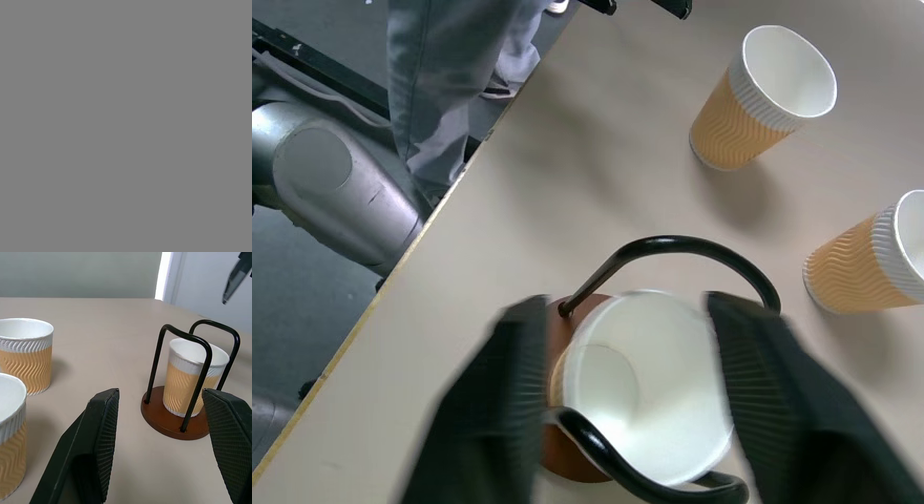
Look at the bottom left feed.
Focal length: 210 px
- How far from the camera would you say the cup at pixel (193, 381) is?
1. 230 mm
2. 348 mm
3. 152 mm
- 1
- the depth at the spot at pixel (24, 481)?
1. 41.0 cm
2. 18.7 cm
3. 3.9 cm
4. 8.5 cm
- 2
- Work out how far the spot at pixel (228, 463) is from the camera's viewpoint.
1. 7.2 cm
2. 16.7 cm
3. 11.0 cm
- 1
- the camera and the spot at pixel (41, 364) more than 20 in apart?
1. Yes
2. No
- 2
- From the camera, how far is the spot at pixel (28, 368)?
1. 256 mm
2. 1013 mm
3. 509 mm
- 1
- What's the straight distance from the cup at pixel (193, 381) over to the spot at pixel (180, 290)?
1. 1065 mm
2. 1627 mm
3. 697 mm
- 1
